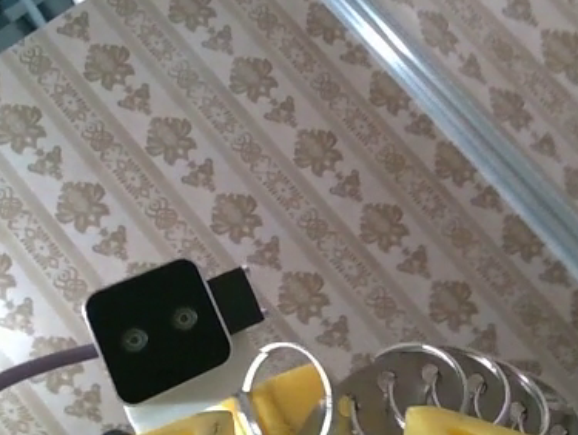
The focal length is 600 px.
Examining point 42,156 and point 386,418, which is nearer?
point 386,418

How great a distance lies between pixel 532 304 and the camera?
79.0 centimetres

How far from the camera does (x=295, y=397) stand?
127mm

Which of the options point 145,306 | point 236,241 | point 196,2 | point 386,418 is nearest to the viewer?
point 386,418

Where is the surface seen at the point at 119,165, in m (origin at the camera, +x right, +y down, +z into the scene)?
(-0.222, -0.068, 0.797)

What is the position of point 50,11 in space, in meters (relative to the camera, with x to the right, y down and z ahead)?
(-1.174, -1.013, 2.972)

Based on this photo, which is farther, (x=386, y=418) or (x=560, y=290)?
(x=560, y=290)

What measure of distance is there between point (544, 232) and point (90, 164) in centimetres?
61.3

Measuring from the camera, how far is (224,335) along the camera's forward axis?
21.5 cm

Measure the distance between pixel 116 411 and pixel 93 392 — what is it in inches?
1.41

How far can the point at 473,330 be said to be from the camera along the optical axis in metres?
0.779

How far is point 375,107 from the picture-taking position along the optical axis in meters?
0.836

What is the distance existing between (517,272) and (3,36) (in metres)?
2.878

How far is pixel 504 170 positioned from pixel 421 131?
124 millimetres

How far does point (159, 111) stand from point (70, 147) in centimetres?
12.4

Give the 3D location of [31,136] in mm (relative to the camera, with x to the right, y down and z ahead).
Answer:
(-335, -106, 793)

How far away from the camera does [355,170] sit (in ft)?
2.678

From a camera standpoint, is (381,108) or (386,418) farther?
(381,108)

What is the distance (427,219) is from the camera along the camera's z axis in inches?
31.77

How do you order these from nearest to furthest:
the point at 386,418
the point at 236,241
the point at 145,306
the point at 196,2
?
the point at 386,418, the point at 145,306, the point at 236,241, the point at 196,2

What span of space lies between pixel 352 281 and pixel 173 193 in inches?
10.24

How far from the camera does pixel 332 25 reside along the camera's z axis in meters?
0.858

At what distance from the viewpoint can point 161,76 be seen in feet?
2.708
